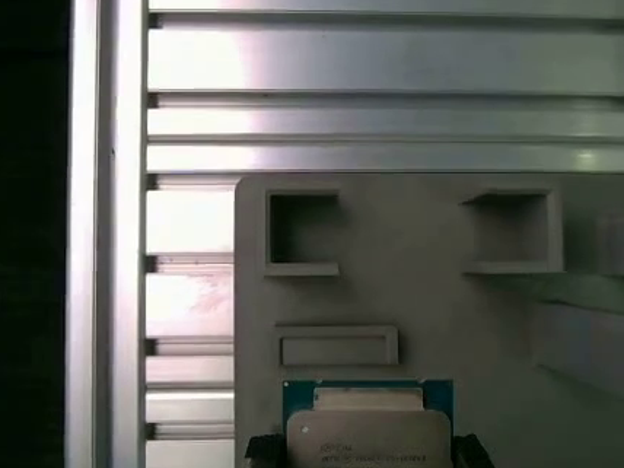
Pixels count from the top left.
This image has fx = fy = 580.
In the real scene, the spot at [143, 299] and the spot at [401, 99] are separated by 16.0 cm, point to point.
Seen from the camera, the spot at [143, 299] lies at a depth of 28.2 cm.
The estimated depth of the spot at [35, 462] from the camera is 109.9 cm.
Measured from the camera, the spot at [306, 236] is 27.7 cm away.
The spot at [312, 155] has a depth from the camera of 28.5 cm.
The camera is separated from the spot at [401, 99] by 28.7 cm.
